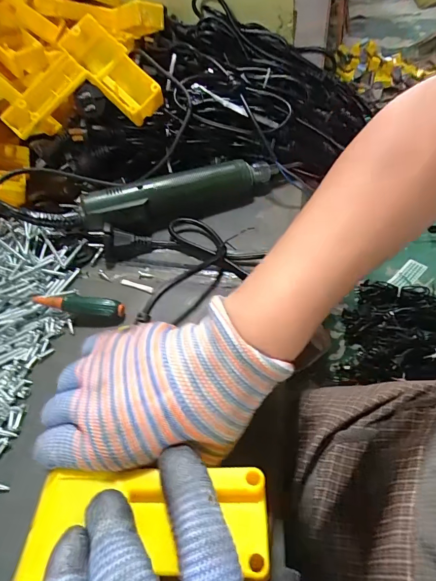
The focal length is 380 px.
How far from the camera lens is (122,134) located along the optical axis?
420mm

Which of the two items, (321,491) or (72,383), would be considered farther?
(321,491)

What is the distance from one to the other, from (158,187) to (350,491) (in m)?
0.340

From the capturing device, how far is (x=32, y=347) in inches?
11.77

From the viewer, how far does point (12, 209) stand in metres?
0.359

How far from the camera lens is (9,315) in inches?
12.38

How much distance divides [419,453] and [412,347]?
924 mm

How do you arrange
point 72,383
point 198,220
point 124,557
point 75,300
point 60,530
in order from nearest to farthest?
point 124,557, point 60,530, point 72,383, point 75,300, point 198,220

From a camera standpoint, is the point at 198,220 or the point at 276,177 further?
the point at 276,177

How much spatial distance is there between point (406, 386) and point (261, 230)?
22.1cm

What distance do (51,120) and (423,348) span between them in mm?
1088

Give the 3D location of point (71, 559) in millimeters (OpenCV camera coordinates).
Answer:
(-57, 104, 146)

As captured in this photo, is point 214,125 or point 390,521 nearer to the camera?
point 390,521

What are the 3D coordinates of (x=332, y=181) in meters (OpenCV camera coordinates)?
(0.070, -0.066, 0.231)

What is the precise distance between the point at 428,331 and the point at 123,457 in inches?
47.95

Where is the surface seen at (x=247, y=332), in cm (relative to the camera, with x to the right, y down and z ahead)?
(1.5, 2.1, 18.7)

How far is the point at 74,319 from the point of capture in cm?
31.8

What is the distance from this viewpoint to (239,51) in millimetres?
514

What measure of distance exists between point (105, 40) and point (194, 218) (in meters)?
0.206

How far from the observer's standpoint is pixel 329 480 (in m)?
0.350

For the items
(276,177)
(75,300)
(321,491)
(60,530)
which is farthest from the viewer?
(276,177)

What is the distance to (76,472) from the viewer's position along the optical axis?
18.4cm

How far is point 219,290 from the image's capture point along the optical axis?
13.13 inches
